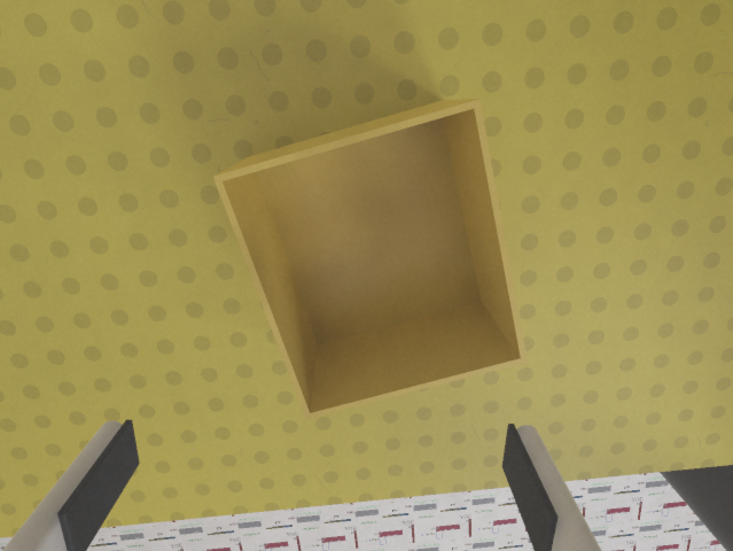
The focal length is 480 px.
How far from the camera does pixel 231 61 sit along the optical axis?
213 mm

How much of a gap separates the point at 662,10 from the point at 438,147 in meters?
0.114

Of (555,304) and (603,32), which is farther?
(555,304)

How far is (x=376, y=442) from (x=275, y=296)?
13.3cm

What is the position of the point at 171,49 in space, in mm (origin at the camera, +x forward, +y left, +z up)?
(210, 85, 99)

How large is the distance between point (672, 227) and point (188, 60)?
250 millimetres

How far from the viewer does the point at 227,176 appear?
0.167m

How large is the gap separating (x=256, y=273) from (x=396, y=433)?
0.499 feet

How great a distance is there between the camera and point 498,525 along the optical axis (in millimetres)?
1478

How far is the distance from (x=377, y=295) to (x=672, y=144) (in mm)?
162

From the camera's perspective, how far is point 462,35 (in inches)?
8.39

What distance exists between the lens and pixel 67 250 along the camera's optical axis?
23.8 centimetres

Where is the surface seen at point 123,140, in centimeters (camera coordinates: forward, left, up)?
(22.2, 11.3, 6.2)

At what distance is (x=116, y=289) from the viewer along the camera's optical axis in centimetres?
24.6

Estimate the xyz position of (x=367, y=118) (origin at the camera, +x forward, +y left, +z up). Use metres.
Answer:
(0.223, -0.001, 0.073)

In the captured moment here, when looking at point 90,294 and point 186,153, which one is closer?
point 186,153

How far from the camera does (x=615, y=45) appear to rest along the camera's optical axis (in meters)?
0.217

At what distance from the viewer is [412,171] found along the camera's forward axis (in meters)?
0.229

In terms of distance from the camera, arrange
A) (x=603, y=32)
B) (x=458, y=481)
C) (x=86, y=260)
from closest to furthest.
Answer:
(x=603, y=32)
(x=86, y=260)
(x=458, y=481)

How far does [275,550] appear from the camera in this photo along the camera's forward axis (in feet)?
4.838

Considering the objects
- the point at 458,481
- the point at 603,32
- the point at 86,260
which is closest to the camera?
the point at 603,32

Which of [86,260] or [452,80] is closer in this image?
[452,80]

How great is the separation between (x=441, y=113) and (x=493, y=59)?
0.249ft
